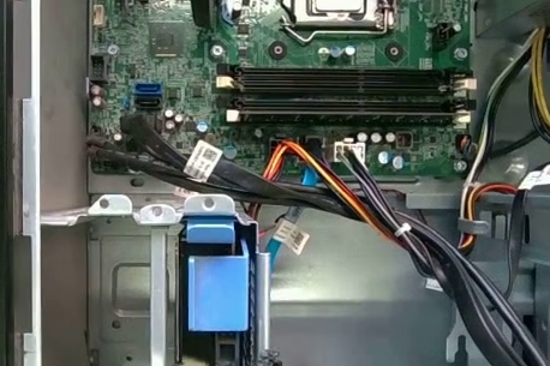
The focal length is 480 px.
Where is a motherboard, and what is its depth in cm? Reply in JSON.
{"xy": [253, 27], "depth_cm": 30.2}
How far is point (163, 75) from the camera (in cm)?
30.2
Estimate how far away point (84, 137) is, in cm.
29.7
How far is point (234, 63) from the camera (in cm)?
30.2
